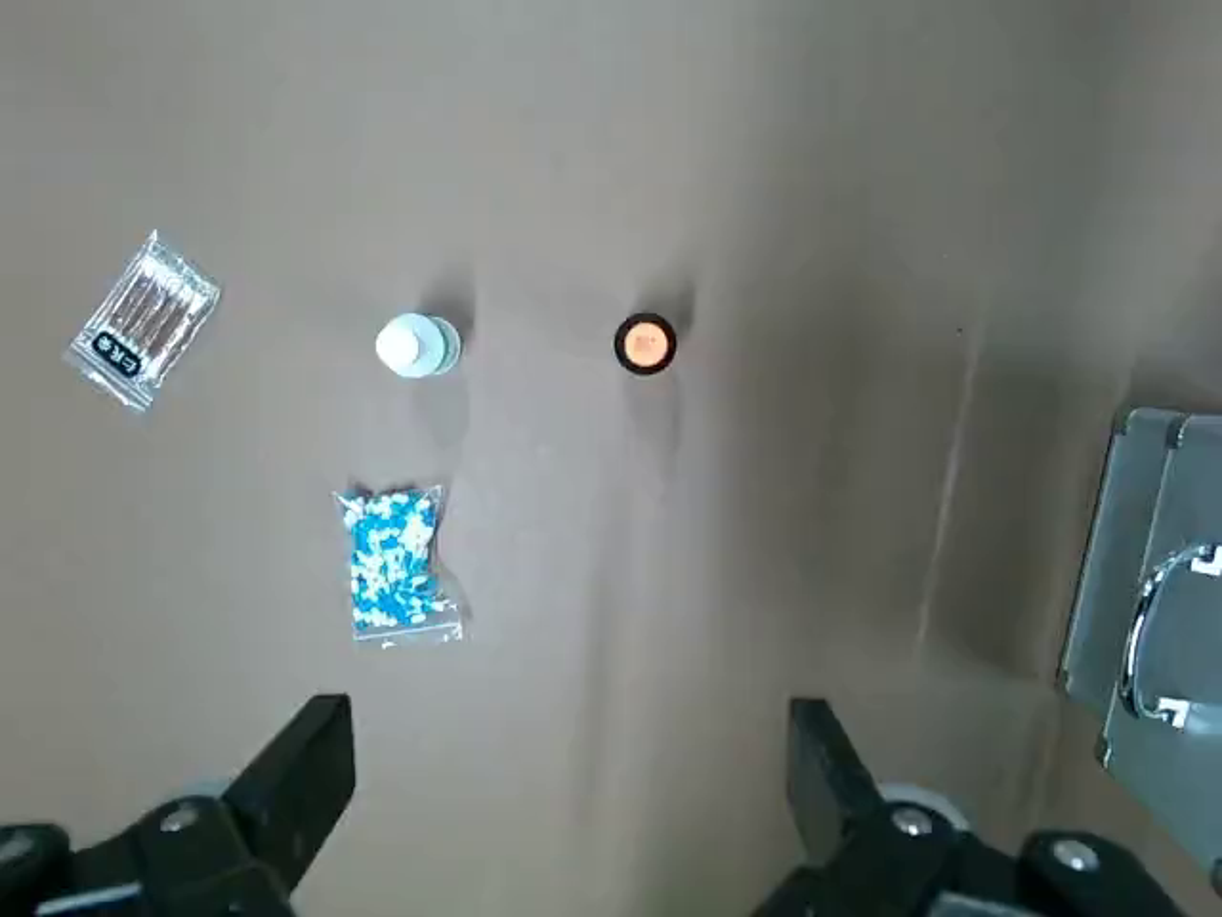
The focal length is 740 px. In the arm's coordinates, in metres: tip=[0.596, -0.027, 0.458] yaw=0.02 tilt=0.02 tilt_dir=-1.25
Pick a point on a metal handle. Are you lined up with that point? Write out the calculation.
Metal handle: pixel (1173, 707)
Where the gripper would land: (611, 451)
Gap right in the picture ≈ 0.335 m
Gap up in the picture ≈ -0.132 m
Picture right, in the arm's axes = (cos(yaw), sin(yaw)) = (cos(0.02), sin(0.02)) = (1.000, 0.020)
Picture up, in the arm's axes = (-sin(yaw), cos(yaw)) = (-0.020, 1.000)
Move = gap right × picture right + gap up × picture up = 0.335 × (1.000, 0.020) + (-0.132) × (-0.020, 1.000) = (0.338, -0.125) m
Goal = tip + move = (0.596, -0.027) + (0.338, -0.125) = (0.934, -0.152) m
Distance to move = √(0.338² + (-0.125)²) = 0.360 m
Lined up (within 0.02 m)? 0.360 ≥ 0.02, so no
